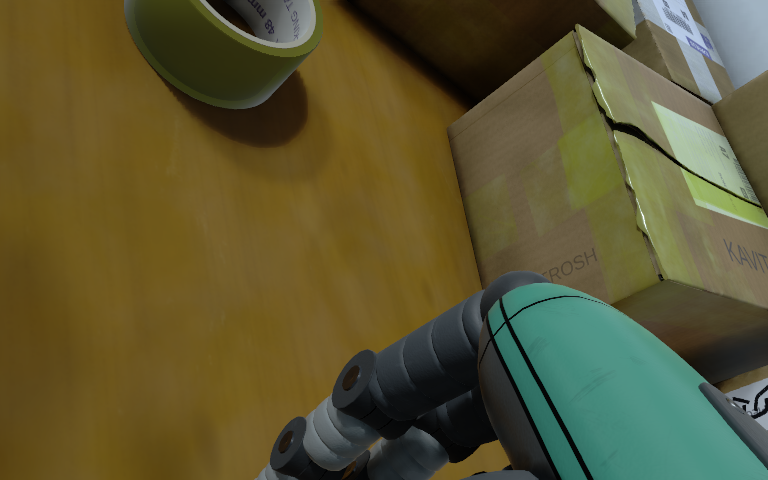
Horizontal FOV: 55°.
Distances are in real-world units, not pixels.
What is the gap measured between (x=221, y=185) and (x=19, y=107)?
0.318 feet

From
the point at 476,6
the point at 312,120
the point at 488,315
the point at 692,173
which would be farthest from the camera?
the point at 476,6

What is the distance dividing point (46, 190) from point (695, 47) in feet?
1.769

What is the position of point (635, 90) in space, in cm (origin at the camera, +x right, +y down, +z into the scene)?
(15.9, -9.5, 46.6)

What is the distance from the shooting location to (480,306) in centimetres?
14.7

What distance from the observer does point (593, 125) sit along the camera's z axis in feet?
1.409

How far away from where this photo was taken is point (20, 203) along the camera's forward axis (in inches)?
11.73

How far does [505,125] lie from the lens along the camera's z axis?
48.6 cm

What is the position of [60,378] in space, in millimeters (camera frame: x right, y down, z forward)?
(-122, 52, 277)

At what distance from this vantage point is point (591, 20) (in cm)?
50.7

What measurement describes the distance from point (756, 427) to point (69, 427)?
0.242 meters

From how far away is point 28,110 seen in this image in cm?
31.9

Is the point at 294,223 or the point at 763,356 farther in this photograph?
the point at 763,356

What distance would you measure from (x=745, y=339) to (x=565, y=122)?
20.3 centimetres

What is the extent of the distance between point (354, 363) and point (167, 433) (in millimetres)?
152

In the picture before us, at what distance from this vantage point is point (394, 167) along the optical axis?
0.470 meters

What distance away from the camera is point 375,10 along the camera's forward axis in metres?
0.524

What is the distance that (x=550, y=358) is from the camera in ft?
0.369

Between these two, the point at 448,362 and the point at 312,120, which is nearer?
the point at 448,362

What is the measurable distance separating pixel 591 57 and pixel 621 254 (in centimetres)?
12.6

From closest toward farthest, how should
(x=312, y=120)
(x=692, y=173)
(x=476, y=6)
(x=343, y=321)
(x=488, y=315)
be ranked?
1. (x=488, y=315)
2. (x=343, y=321)
3. (x=312, y=120)
4. (x=692, y=173)
5. (x=476, y=6)

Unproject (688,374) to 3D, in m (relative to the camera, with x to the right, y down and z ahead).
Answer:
(0.047, 0.021, 0.113)
